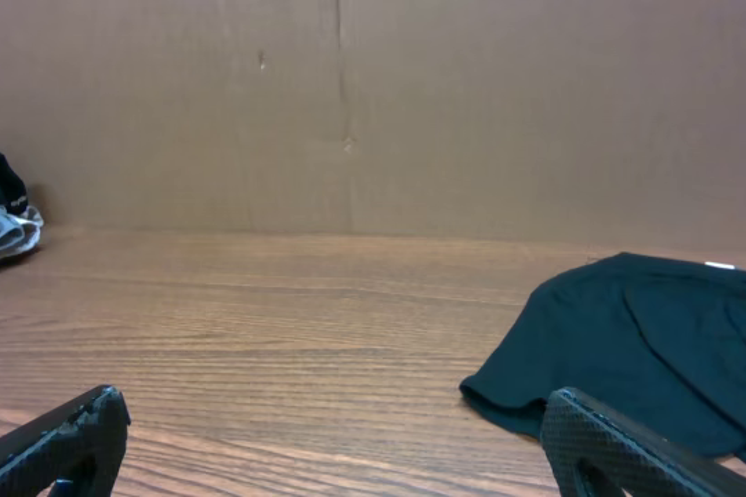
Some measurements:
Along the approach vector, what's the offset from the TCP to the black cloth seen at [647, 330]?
260 millimeters
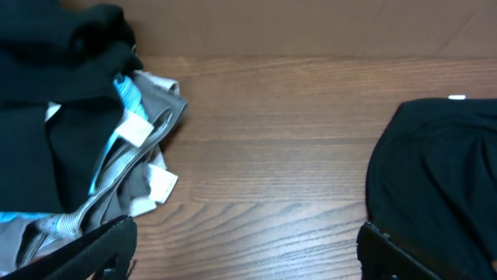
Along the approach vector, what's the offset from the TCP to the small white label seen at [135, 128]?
163 millimeters
